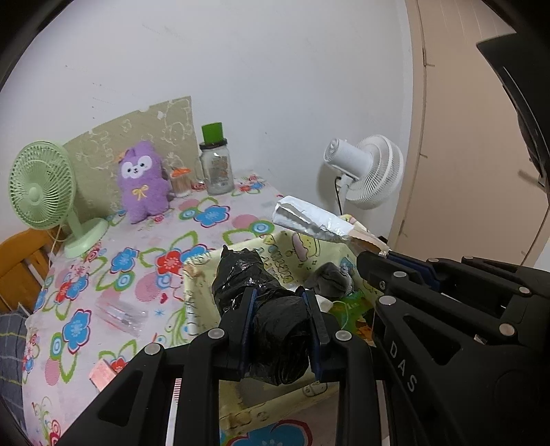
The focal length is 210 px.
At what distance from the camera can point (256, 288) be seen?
12.1 centimetres

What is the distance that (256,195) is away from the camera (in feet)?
1.70

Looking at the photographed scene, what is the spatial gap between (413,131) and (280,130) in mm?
749

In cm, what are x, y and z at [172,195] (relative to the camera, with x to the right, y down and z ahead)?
(-29.3, -12.5, 53.4)

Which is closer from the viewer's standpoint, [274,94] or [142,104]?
[142,104]

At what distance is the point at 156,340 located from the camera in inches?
8.61

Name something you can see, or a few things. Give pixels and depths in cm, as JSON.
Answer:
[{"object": "green-capped bottle", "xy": [215, 161], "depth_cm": 47.9}, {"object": "grey cloth", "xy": [329, 278], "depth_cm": 21.6}, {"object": "purple plush toy", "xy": [142, 181], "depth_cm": 43.5}, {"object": "yellow cartoon-print fabric bin", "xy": [275, 247], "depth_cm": 22.0}, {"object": "floral tablecloth", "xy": [102, 274], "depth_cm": 31.3}, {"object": "roll", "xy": [309, 219], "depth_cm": 14.0}]

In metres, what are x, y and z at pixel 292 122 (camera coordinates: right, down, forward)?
(0.052, -0.406, 0.649)

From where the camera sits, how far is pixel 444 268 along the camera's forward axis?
0.09 m

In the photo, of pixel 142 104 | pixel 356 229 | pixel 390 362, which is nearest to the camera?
pixel 390 362

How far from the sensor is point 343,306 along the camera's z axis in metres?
0.21

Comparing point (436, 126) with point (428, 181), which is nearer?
point (436, 126)

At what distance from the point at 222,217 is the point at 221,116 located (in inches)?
13.46

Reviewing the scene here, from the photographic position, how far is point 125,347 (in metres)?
0.20

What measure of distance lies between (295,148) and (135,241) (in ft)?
1.95

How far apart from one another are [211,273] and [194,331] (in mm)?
80

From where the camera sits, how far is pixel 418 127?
791mm

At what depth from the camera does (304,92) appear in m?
0.60
